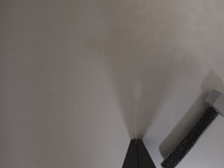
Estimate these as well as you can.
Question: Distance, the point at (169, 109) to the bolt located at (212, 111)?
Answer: Approximately 0.036 m

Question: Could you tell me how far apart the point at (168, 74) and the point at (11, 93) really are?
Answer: Approximately 0.174 m

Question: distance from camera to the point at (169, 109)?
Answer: Approximately 0.141 m

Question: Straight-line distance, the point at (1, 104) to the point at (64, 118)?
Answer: Approximately 0.099 m

